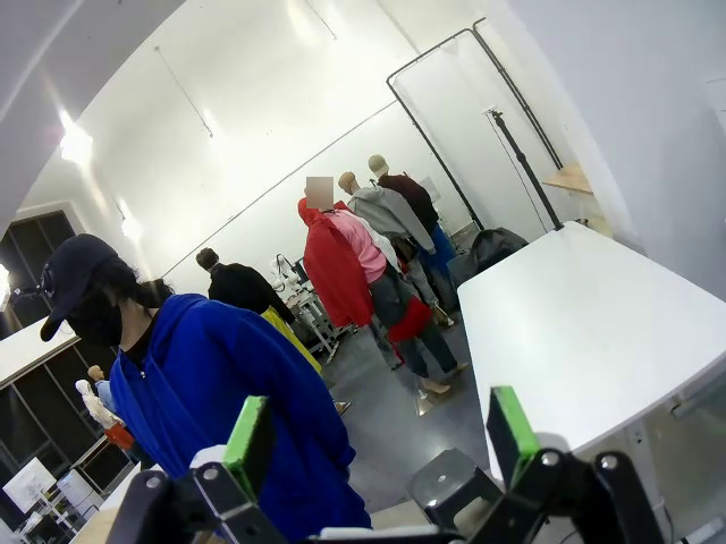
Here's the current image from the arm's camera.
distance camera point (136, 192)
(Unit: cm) Estimated at 502.0 cm.
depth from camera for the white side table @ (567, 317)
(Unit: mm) Around 971 mm.
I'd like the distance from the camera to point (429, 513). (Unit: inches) Close to 49.6 in.
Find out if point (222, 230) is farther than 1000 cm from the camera no
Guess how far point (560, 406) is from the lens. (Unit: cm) I'd estimate 71.9 cm.
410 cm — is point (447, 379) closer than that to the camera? yes
